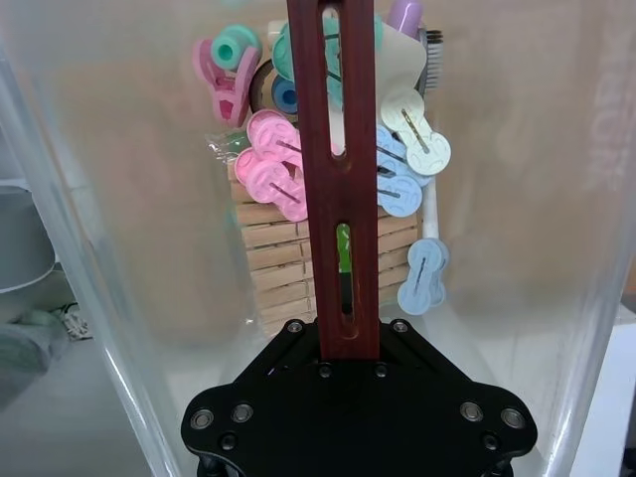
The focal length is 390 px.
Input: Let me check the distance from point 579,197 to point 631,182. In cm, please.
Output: 4.4 cm
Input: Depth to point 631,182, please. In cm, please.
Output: 35.7 cm
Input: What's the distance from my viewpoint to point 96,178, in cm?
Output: 37.9 cm
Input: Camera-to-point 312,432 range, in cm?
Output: 10.4 cm
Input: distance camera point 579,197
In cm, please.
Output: 36.7 cm
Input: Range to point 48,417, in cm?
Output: 116.4 cm
